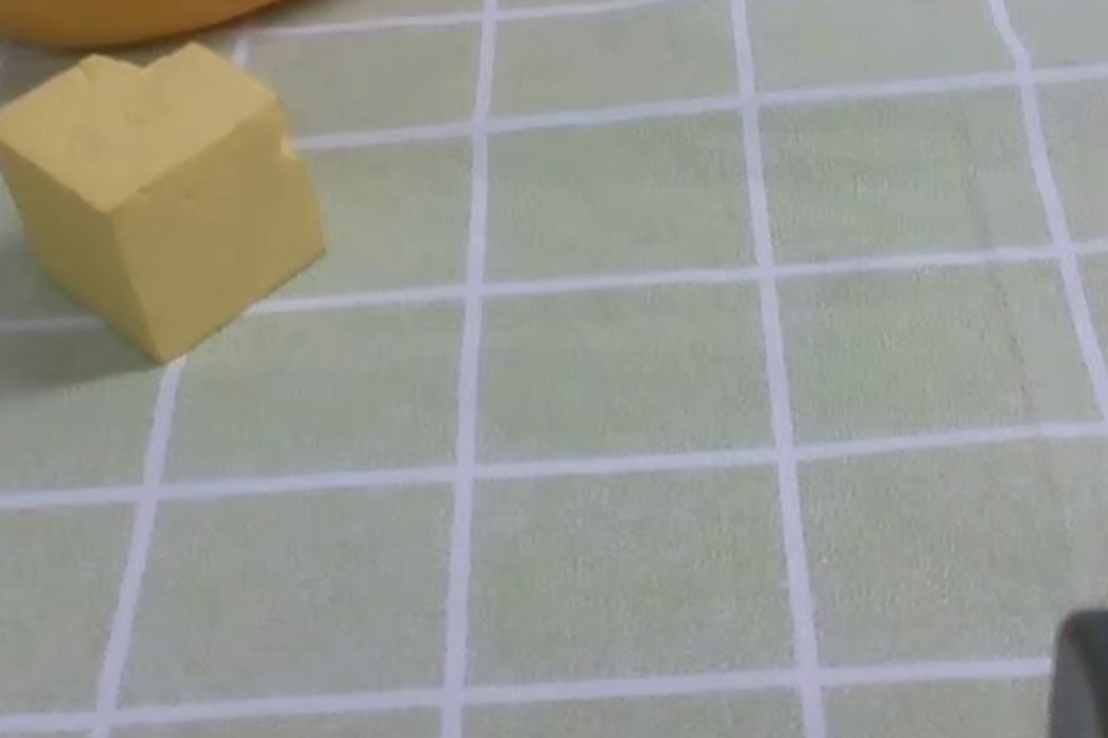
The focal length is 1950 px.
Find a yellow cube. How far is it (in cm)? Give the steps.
Position in the image: (158, 186)
Endpoints: (90, 59), (236, 315)
Span in the image = √((236 − 90)² + (315 − 59)²) = 295 px
Physical span ≈ 4.9 cm
Distance from the camera = focal length × physical span / span in the image = 1950 × 4.9 / 295 = 32.4 cm
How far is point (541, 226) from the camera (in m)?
0.336
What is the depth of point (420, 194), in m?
0.345
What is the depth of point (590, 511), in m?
0.290
